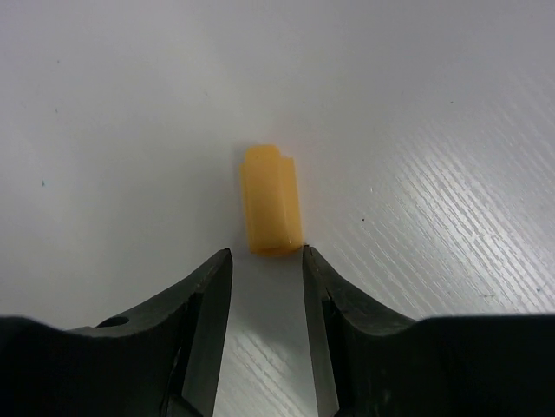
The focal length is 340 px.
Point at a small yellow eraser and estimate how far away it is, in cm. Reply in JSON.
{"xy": [269, 178], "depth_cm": 14.0}
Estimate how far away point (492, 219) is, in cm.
14.1
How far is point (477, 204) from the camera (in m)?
0.141
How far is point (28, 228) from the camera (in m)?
0.166
